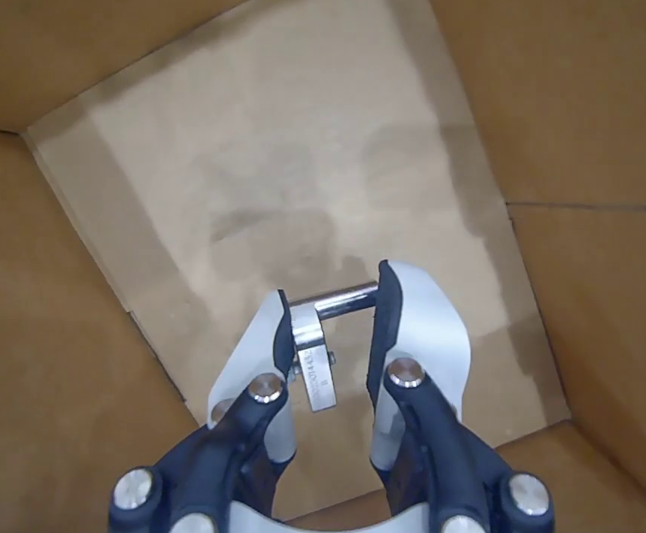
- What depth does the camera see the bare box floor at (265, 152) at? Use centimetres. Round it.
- 19 cm.
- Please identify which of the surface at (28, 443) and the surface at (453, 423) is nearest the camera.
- The surface at (453, 423).
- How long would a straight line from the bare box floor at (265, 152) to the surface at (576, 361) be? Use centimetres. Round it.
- 20 cm.
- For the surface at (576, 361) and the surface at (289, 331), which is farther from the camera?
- The surface at (576, 361).
